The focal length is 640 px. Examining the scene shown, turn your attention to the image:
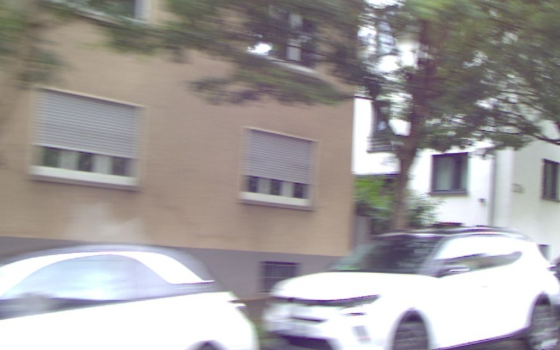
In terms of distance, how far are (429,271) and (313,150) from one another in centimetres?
814

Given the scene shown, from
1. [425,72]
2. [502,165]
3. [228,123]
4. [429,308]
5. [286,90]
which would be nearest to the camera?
[429,308]

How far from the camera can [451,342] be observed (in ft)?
24.3

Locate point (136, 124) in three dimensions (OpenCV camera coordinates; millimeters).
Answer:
(-2743, -925, 11992)

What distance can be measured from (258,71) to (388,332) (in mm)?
3733

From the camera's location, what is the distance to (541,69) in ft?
41.9

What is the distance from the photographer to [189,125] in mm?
12775

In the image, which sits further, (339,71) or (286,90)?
(339,71)

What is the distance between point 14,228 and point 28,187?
0.71 metres

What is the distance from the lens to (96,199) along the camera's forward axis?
450 inches

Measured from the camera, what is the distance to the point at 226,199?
43.7 feet

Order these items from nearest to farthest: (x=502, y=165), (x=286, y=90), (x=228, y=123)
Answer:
(x=286, y=90) < (x=228, y=123) < (x=502, y=165)

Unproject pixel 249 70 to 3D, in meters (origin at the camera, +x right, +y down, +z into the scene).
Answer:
(-0.44, -1.40, 9.03)

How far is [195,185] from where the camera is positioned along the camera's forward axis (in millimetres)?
12810

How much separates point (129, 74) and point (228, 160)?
8.91 feet

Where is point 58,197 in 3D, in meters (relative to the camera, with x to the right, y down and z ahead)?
(-3.93, 0.37, 10.94)

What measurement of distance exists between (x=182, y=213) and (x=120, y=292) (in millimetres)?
7578

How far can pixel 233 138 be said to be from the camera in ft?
44.1

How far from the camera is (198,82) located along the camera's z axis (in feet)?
35.9

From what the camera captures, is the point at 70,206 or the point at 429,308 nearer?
the point at 429,308

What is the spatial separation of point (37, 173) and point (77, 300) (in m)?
6.37

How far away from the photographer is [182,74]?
1274 cm

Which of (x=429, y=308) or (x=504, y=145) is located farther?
(x=504, y=145)
